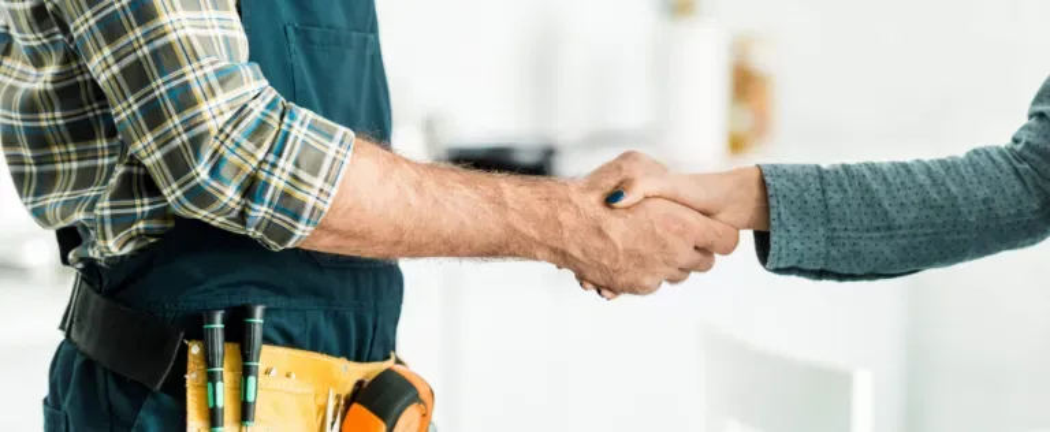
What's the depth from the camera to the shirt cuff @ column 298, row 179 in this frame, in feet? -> 4.3ft
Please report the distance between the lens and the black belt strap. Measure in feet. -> 4.6ft
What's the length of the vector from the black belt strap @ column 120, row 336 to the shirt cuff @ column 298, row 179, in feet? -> 0.7ft
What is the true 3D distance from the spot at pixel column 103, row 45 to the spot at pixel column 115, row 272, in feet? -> 0.7ft
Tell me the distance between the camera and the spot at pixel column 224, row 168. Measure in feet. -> 4.2ft
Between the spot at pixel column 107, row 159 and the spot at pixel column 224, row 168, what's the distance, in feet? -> 0.4ft
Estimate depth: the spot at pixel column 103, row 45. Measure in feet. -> 4.2ft
